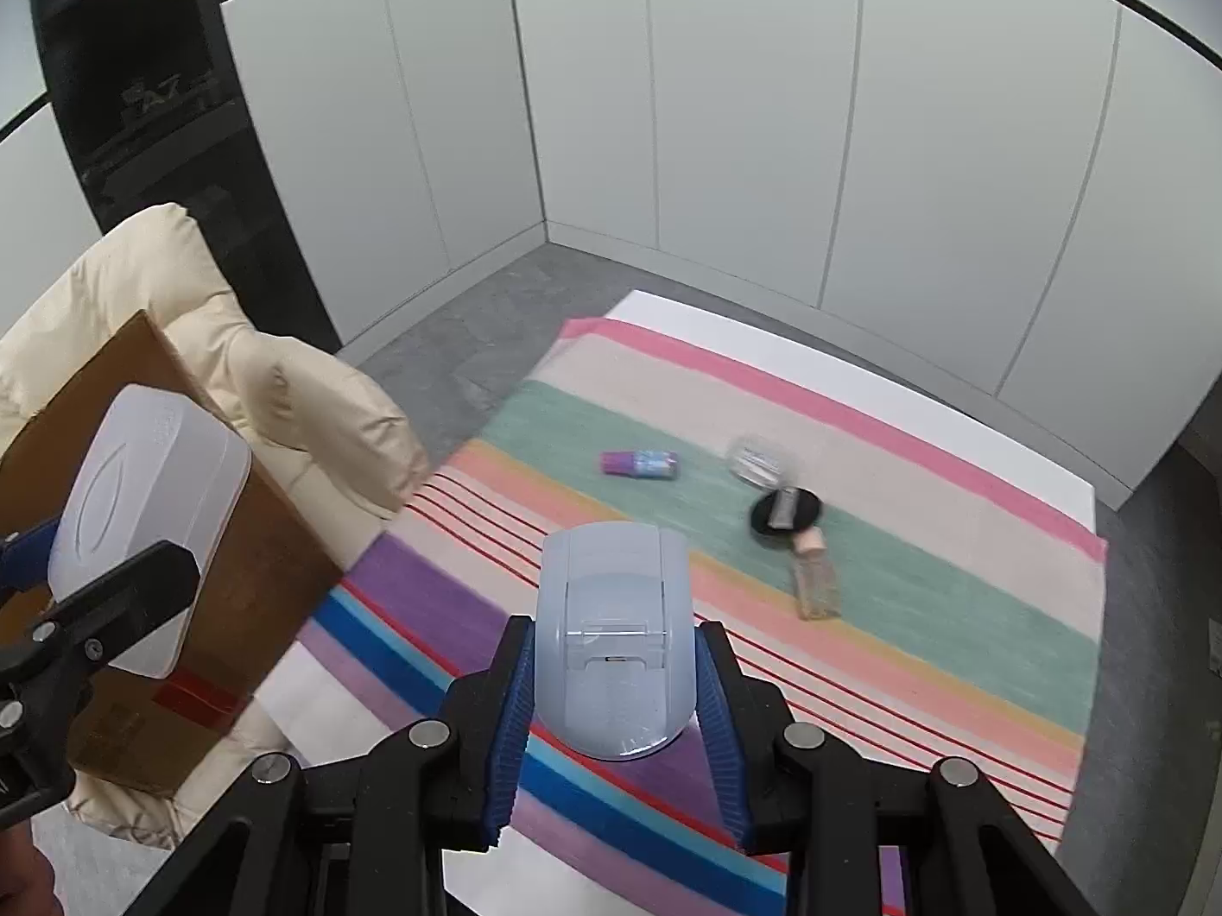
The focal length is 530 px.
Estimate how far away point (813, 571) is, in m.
0.331
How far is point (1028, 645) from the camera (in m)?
0.290
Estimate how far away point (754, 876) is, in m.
0.235
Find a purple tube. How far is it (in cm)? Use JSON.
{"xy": [642, 465], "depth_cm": 39.0}
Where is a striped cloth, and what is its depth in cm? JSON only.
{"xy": [963, 641], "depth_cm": 30.1}
